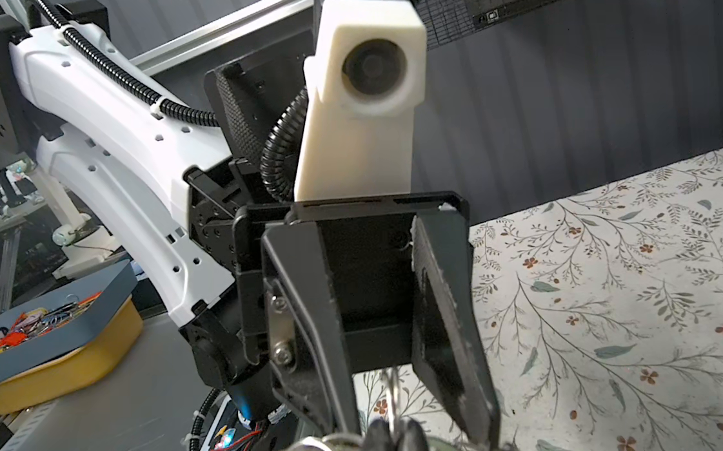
Depth to the point at (595, 153), please.

25.6 in.

For the point at (138, 100) and the point at (531, 258), whose distance to the camera is larger?

The point at (531, 258).

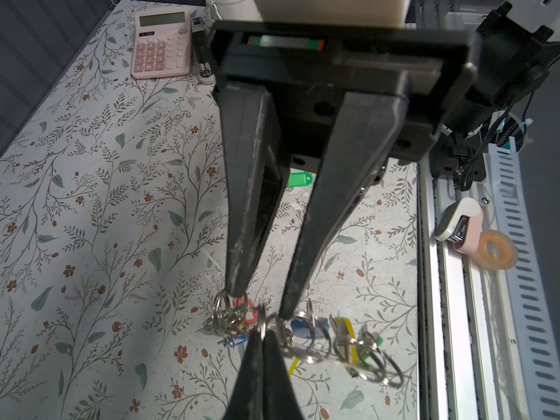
Depth to the point at (321, 316), please.

11.9 in.

For the point at (524, 59) and the point at (263, 63), whose distance to the camera is larger?

The point at (524, 59).

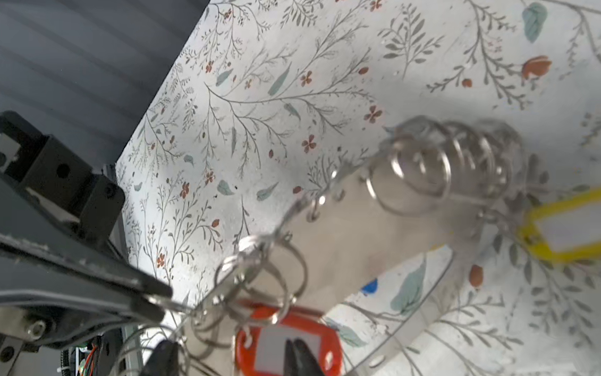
Depth to the point at (180, 332), please.

4.3 in.

For the point at (484, 234) and the point at (81, 360), whose distance to the camera is larger?

The point at (81, 360).

